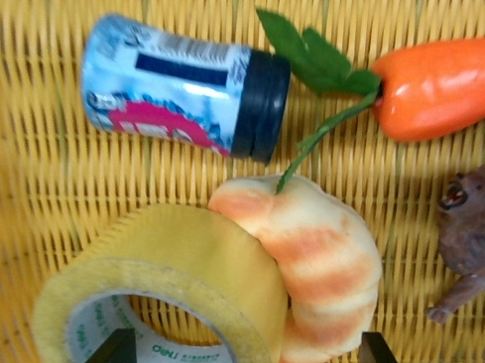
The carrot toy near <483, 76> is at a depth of 16.2 cm.
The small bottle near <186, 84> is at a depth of 14.7 cm.
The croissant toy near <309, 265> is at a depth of 17.7 cm.
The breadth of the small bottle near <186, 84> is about 4.1 cm.
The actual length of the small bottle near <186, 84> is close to 7.8 cm.
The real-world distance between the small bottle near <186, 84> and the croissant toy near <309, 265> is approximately 9.4 cm.
